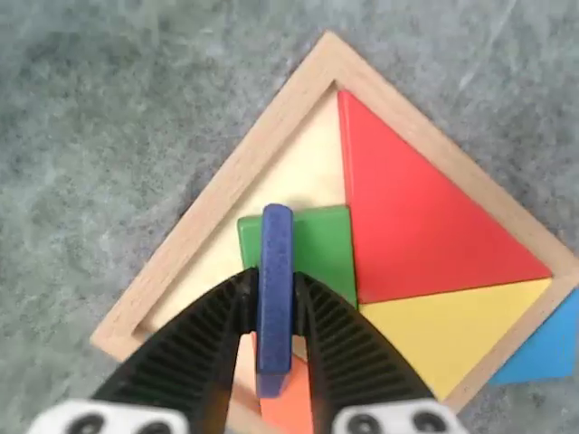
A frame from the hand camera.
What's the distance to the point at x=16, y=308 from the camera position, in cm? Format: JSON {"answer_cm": 13.7}
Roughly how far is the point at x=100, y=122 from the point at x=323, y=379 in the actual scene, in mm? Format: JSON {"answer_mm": 100}
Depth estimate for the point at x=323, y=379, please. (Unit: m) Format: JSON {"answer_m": 0.086}
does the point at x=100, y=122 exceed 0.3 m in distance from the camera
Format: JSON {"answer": false}
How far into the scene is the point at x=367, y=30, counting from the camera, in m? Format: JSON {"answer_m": 0.130}
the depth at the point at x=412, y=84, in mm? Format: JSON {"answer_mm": 134}
